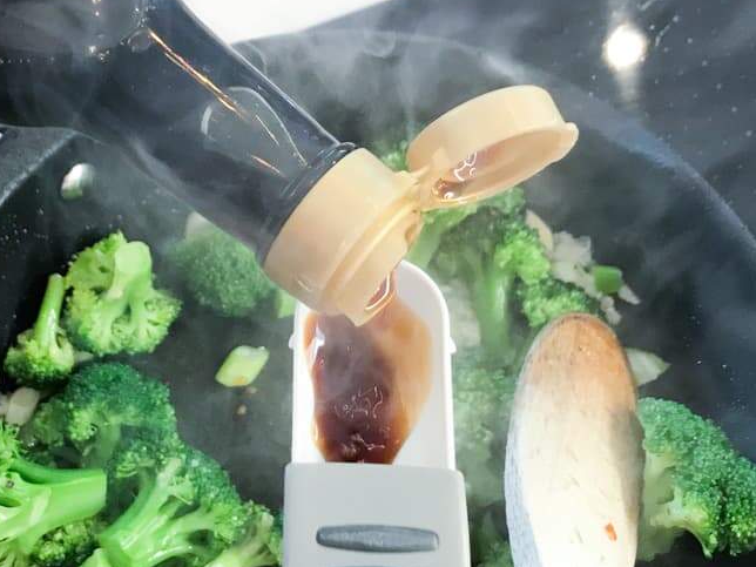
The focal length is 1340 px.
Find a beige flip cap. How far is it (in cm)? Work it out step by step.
Location: (392, 201)
Opposite edges: (276, 283), (552, 100)
Size in the image = √((552 - 276)² + (283 - 100)²) = 331 px
Physical size ≈ 9.5 cm
Depth = focal length × physical size / size in the image = 1340 × 9.5 / 331 = 38.5 cm
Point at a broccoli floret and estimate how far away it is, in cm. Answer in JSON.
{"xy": [20, 511], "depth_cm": 52.6}
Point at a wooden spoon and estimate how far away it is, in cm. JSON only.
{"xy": [573, 497], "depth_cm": 51.9}
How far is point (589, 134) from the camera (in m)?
0.55
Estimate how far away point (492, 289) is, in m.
0.58
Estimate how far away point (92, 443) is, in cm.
56.2
